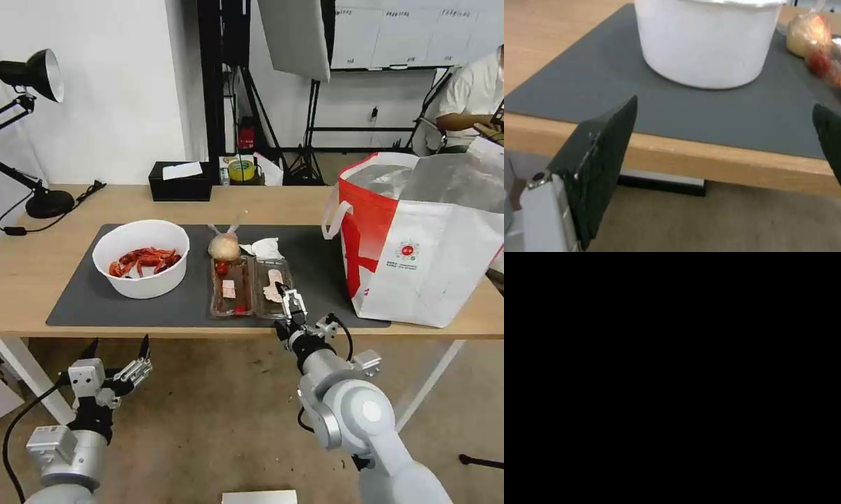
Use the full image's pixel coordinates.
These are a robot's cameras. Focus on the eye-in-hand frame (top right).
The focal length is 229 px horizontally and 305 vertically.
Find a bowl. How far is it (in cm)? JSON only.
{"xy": [706, 35], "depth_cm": 25.9}
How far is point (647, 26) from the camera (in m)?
0.28
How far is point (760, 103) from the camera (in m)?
0.30
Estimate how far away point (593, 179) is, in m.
0.08
